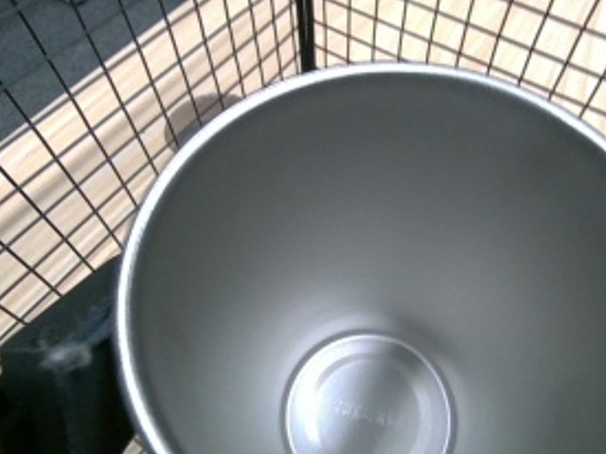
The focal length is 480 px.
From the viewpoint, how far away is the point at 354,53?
301 mm

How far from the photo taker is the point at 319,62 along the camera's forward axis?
0.288 metres

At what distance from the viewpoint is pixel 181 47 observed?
0.303 meters

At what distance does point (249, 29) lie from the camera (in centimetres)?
31.0

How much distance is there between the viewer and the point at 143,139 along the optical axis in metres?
0.258

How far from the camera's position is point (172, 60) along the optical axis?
0.297 metres

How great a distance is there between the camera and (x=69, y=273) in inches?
8.34

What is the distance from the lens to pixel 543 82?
0.283 metres

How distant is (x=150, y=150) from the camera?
25.6 cm
